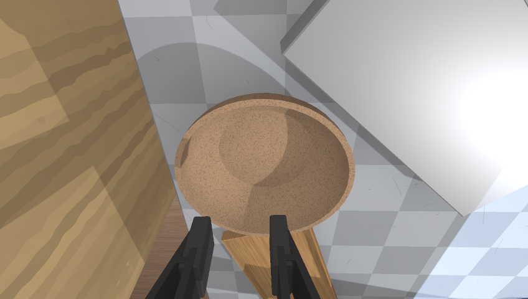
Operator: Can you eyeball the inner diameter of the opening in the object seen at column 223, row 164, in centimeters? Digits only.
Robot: 10.4
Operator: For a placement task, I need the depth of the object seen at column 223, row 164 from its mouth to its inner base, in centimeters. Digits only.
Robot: 3.1
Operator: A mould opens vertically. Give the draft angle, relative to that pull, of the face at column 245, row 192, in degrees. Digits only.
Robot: 49
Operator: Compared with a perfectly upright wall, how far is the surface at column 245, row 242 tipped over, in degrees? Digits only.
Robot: 90
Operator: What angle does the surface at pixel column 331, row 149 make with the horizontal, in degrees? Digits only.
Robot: 53
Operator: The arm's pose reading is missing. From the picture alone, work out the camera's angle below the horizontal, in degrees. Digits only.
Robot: 55
